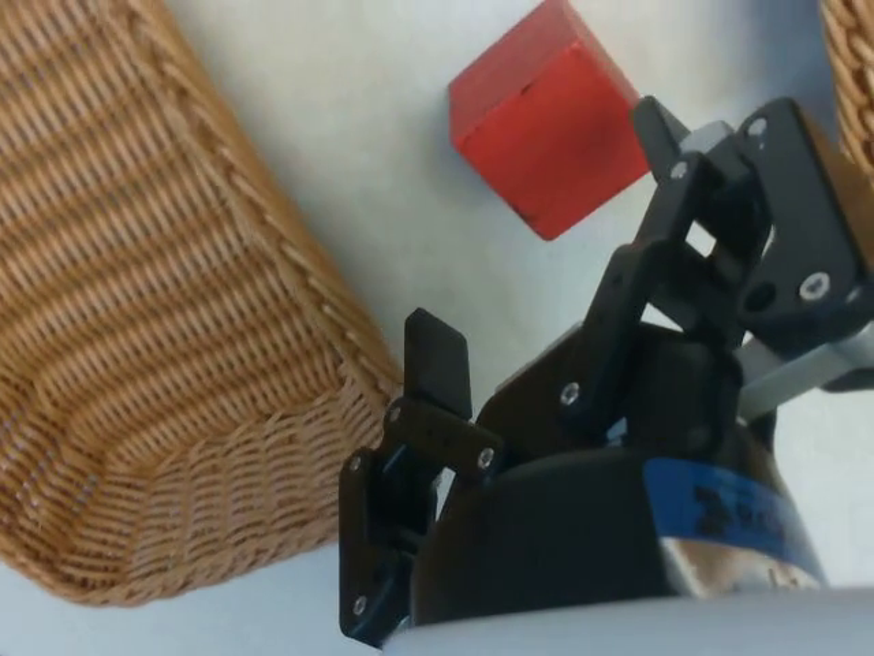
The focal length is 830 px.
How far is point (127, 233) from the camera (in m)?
0.321
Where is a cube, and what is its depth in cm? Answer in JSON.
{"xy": [546, 119], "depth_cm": 24.9}
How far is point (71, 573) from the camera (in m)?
0.373
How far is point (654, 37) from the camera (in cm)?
28.7
